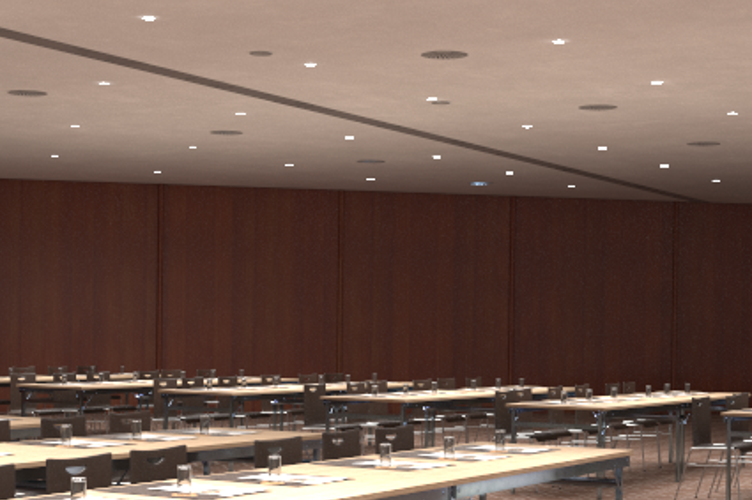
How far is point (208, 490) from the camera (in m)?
6.344
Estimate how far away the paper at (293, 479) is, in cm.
686.5
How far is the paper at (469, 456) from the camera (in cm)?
822.6
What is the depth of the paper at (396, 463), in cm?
767.4
